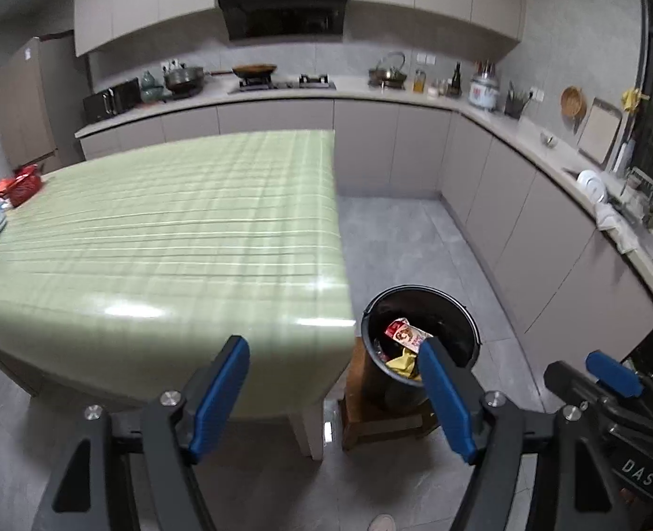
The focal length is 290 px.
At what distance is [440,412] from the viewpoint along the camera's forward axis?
9.0cm

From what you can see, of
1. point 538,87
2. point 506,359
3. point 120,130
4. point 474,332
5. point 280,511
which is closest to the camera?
point 474,332

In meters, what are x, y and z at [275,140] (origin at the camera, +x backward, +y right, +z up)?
(-0.724, -0.137, 0.338)

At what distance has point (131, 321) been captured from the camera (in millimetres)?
292

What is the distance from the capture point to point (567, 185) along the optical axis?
2.747 ft

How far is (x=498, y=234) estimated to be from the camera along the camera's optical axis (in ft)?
4.653

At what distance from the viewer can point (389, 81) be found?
184.3cm

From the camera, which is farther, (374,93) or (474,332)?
(374,93)

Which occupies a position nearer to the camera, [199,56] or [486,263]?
[486,263]

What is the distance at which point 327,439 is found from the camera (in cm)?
96.3

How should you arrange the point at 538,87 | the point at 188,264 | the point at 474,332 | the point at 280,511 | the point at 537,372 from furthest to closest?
the point at 538,87 → the point at 537,372 → the point at 280,511 → the point at 474,332 → the point at 188,264

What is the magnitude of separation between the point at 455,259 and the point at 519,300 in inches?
21.66

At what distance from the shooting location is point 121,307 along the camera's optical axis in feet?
0.997

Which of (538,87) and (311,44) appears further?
(311,44)

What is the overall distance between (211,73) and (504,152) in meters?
1.952

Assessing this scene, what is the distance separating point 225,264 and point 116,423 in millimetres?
317

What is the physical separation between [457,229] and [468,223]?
177mm

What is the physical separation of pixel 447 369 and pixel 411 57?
259.0 cm

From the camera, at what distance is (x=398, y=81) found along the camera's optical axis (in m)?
1.847

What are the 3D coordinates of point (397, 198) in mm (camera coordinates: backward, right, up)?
(-2224, 570, 539)

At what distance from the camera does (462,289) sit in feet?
5.050

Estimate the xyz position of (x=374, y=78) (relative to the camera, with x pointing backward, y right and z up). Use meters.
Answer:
(-1.865, 0.365, 1.435)

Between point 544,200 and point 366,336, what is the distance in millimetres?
1110
